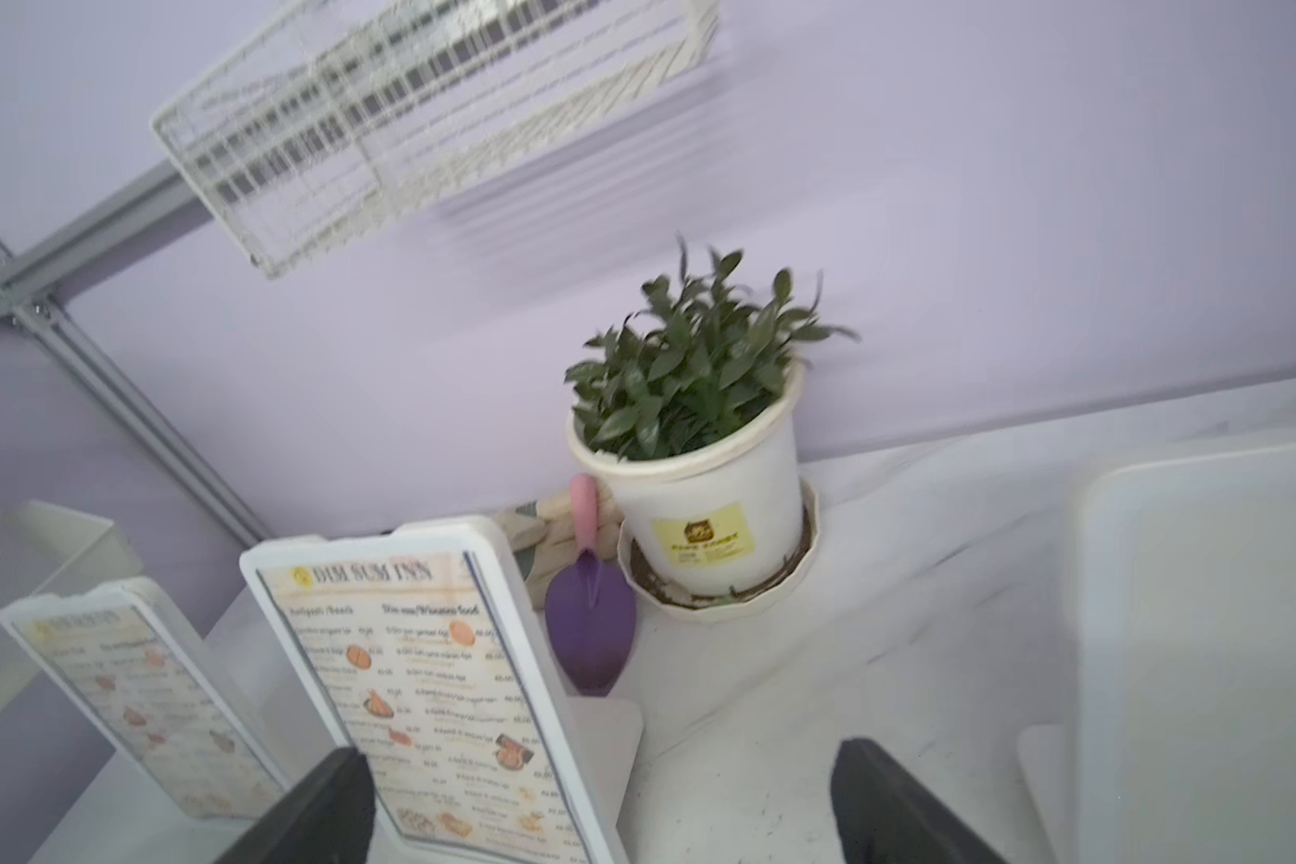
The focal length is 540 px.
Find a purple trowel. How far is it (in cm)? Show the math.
Pixel: (591, 602)
Edges: (552, 580), (632, 590)
Apparent size = √((632 − 552)² + (590 − 580)²) = 81 px
Actual size ≈ 6.4 cm
Depth = focal length × actual size / apparent size = 540 × 6.4 / 81 = 42.7 cm
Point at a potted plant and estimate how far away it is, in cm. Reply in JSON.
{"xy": [681, 432], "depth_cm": 31.4}
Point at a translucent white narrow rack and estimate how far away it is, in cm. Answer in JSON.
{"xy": [379, 147], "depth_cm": 40.0}
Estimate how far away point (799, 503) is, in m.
0.399
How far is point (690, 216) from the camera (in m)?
0.408
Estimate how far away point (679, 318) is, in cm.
32.4
